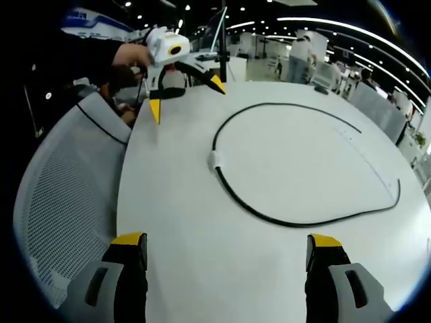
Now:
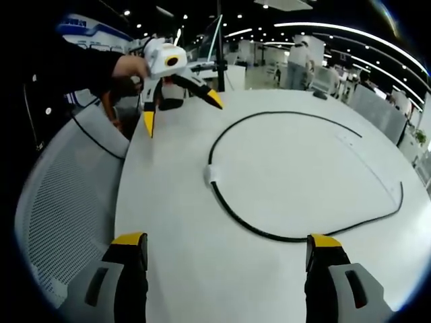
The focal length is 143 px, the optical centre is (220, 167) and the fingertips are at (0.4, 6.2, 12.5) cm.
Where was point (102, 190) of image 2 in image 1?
[104, 176]
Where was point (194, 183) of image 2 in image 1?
[198, 169]
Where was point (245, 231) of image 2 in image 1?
[250, 216]
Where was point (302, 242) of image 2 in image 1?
[304, 228]
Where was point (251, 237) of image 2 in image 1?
[255, 224]
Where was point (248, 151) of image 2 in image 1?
[251, 139]
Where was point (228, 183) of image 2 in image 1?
[231, 169]
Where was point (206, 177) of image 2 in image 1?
[210, 163]
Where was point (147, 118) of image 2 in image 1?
[153, 105]
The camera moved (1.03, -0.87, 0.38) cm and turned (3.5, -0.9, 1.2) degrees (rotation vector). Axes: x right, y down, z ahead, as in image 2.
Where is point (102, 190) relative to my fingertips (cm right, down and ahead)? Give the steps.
In image 1: (104, 176)
Lens distortion: too large to triangulate
Estimated depth ≈ 20.2 cm
Right of the camera ≈ -22.8 cm
Down from the camera ≈ 4.5 cm
Offset = (right, down, depth) - fingertips = (-22.8, 4.5, 20.2) - (0.4, 6.2, 12.5) = (-23.2, -1.7, 7.7) cm
Between the fingers? no
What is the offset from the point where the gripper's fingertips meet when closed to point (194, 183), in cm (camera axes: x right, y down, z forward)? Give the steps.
In image 1: (198, 169)
Lens distortion: small
Corrected for the turn = (198, 169) rotated by (-3.5, 0.9, -1.2) degrees = (200, 178)
Parallax in x = 200 - 194 = 6 px, too small to triangulate
Estimated depth ≈ 23.0 cm
Right of the camera = (x - centre x) · depth / focal length = (194 - 220) · 23.0 / 143 = -4.2 cm
Down from the camera = (y - centre y) · depth / focal length = (183 - 167) · 23.0 / 143 = 2.6 cm
Offset = (right, down, depth) - fingertips = (-4.2, 2.6, 23.0) - (0.4, 6.2, 12.5) = (-4.6, -3.6, 10.5) cm
Between the fingers? no
